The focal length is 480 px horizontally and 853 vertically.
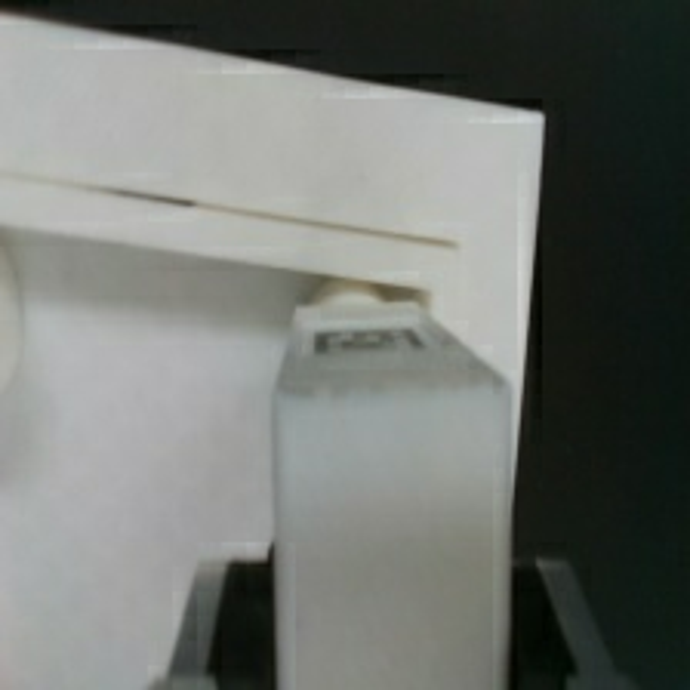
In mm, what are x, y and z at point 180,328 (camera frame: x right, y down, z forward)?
(-53, -2, 152)

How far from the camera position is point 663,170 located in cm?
15.9

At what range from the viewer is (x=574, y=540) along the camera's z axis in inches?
6.73

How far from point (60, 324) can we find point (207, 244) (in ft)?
0.19

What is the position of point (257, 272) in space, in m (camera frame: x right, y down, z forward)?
(-0.029, -0.012, 0.152)

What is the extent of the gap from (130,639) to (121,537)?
0.067 feet

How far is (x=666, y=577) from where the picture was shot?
0.18 meters

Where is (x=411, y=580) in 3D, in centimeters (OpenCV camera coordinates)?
(0.8, 1.8, 6.6)

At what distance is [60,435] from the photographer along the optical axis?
0.501ft

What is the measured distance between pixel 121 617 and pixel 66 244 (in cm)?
7.0

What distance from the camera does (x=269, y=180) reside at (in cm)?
12.3

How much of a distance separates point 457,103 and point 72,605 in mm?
148

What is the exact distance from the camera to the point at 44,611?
15.9 centimetres

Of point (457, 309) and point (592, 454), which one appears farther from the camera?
point (592, 454)

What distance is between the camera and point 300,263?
126 mm

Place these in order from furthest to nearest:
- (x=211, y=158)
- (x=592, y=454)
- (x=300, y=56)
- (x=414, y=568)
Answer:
(x=592, y=454), (x=300, y=56), (x=211, y=158), (x=414, y=568)

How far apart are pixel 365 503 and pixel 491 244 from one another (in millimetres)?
78

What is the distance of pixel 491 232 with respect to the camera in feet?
0.42

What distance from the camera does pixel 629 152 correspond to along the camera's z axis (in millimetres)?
157

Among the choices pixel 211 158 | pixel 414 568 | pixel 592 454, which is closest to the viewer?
pixel 414 568

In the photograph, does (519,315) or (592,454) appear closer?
(519,315)

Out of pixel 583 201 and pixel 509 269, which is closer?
pixel 509 269

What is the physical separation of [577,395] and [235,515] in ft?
0.38
